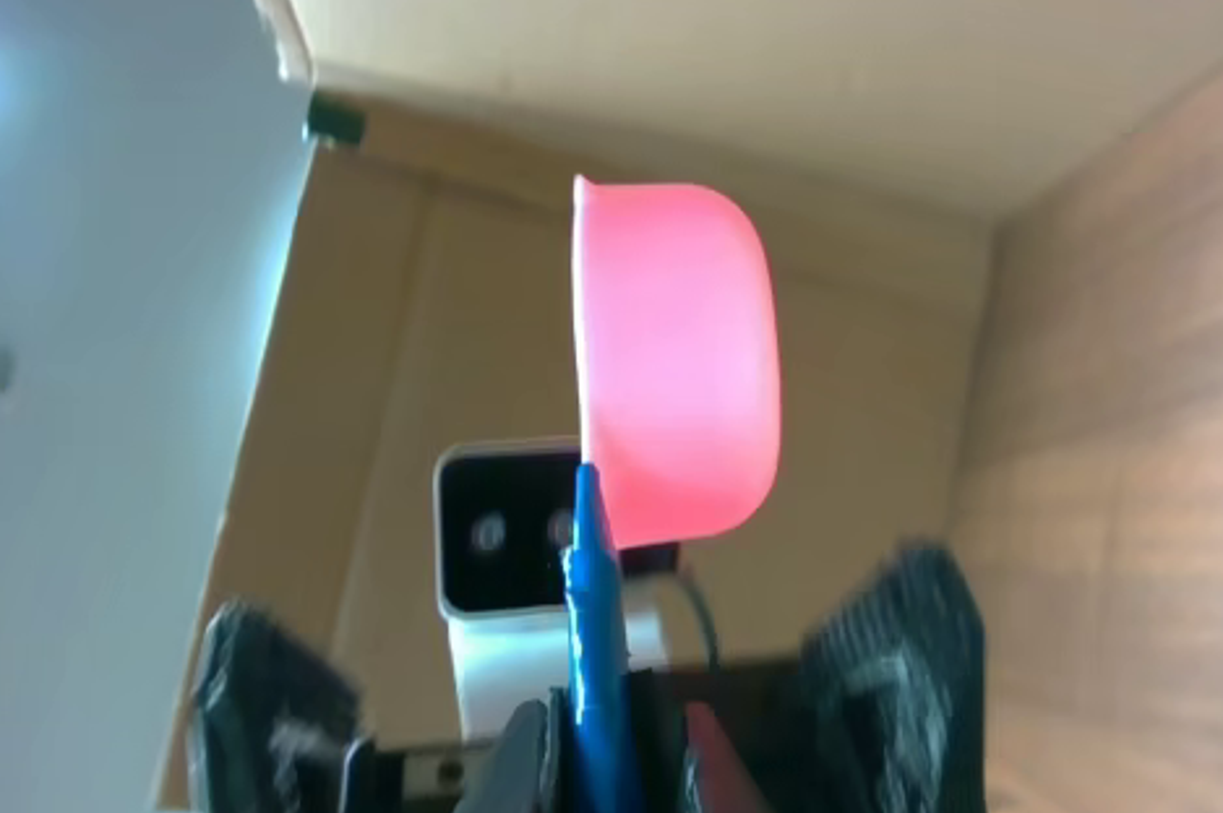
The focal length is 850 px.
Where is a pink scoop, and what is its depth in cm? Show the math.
Location: (674, 308)
Edge pixels: (665, 185), (689, 539)
Size in pixels = √((689 - 665)² + (539 - 185)²) = 355 px
Physical size ≈ 5.6 cm
Distance = focal length · physical size / size in pixels = 850 · 5.6 / 355 = 13.4 cm
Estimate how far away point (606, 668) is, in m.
0.08
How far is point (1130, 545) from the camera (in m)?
0.61
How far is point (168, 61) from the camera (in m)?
2.20
